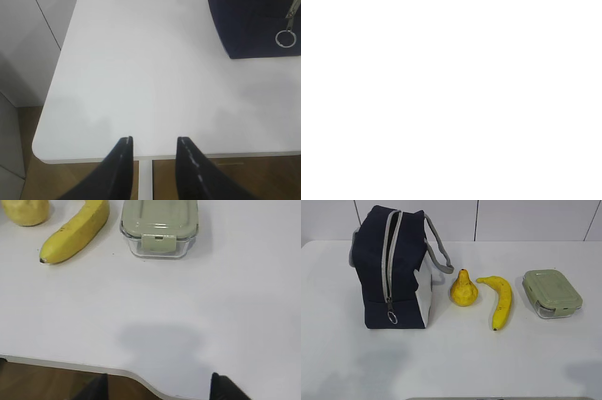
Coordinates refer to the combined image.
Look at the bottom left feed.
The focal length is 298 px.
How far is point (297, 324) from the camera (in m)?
0.381
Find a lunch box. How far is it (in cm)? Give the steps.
Pixel: (160, 226)
Edges: (120, 228), (198, 228)
Apparent size = 198 − 120 = 78 px
Physical size ≈ 10.4 cm
Distance from the camera = focal length × physical size ÷ apparent size = 298 × 10.4 ÷ 78 = 39.7 cm
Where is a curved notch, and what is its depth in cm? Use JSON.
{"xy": [148, 384], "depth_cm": 33.5}
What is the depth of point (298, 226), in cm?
49.2
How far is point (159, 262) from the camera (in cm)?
43.7
